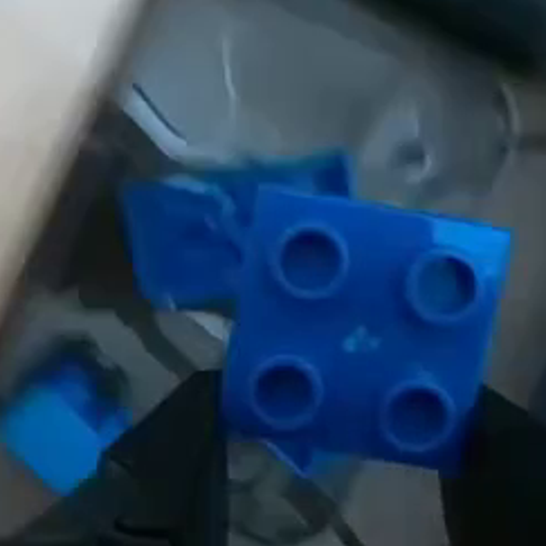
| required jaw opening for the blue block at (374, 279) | 3.0 centimetres |
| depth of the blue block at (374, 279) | 8.8 centimetres |
